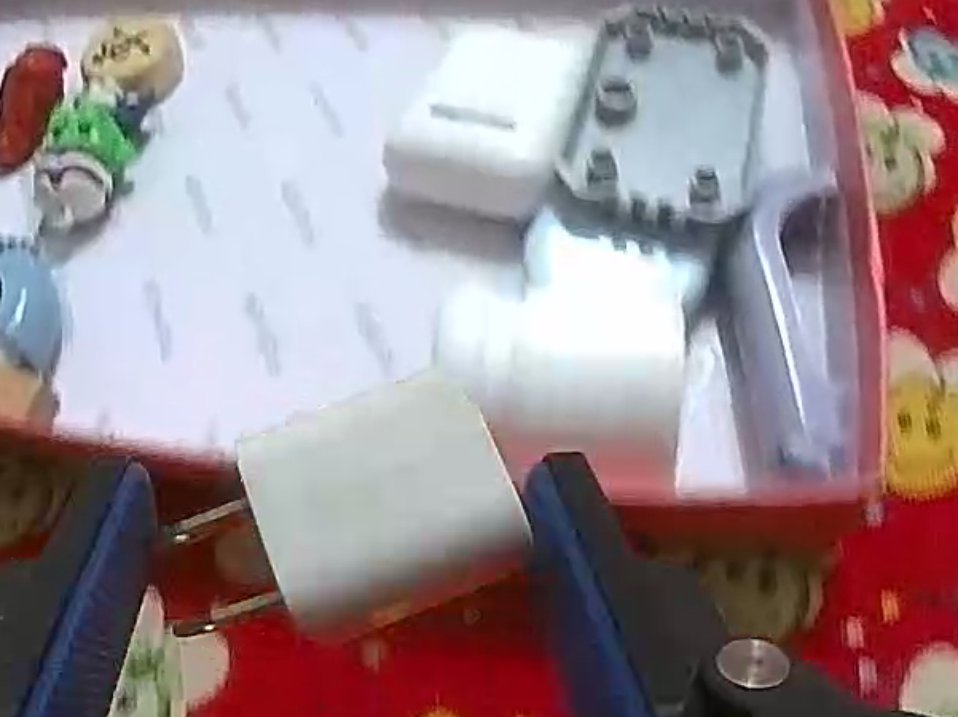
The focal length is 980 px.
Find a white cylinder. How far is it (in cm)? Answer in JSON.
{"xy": [577, 367], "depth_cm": 16.1}
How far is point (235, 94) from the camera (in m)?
0.279
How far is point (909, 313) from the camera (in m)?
0.198
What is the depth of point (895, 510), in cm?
17.0
